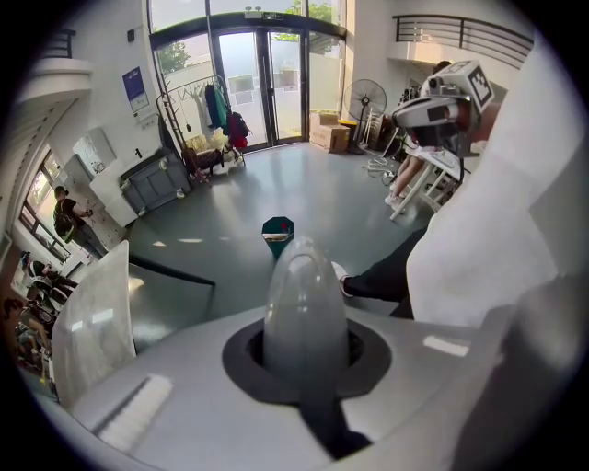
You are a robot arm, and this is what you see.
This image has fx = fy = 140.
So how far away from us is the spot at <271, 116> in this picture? 2.1 m
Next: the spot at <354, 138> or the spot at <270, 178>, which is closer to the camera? the spot at <270, 178>
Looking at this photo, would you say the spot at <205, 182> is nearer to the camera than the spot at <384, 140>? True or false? true
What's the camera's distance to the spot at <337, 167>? 1.9 m
